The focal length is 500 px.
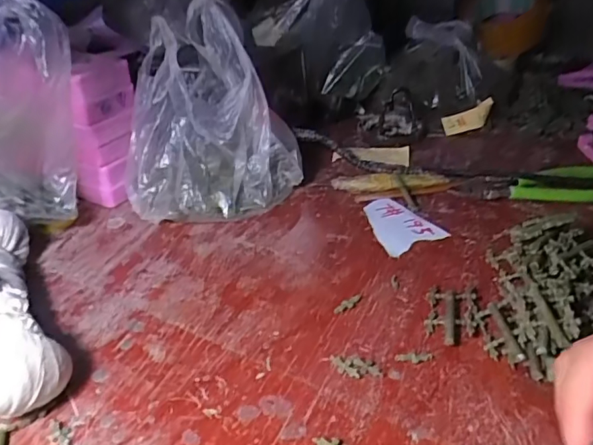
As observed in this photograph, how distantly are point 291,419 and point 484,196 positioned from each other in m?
0.266

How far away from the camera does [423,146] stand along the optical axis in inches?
20.73

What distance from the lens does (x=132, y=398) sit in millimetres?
258

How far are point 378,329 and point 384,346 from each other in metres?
0.014

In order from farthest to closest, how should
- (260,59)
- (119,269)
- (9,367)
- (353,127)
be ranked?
(353,127) → (260,59) → (119,269) → (9,367)

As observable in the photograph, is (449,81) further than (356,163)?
Yes

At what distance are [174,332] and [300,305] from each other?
0.255 ft

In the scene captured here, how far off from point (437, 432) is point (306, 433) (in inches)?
2.46

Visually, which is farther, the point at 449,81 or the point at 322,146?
the point at 449,81

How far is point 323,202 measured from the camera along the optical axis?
43.0 centimetres

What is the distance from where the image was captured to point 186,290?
33.0 centimetres

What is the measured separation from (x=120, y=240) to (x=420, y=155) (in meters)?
0.300

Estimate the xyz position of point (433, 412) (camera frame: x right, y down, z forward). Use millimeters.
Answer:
(68, 95, 246)

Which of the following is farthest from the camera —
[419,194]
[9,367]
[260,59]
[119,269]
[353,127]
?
[353,127]

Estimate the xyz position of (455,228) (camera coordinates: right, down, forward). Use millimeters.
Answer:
(126, 4, 389)

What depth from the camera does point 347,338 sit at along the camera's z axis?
291 millimetres

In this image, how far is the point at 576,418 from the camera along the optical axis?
19.3 cm

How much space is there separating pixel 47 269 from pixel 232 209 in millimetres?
139

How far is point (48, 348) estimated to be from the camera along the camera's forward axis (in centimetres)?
24.7

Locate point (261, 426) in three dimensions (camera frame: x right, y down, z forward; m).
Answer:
(-0.017, 0.099, 0.242)

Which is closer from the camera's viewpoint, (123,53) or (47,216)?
(47,216)

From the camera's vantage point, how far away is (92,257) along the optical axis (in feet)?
1.188

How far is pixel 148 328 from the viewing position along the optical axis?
0.301m
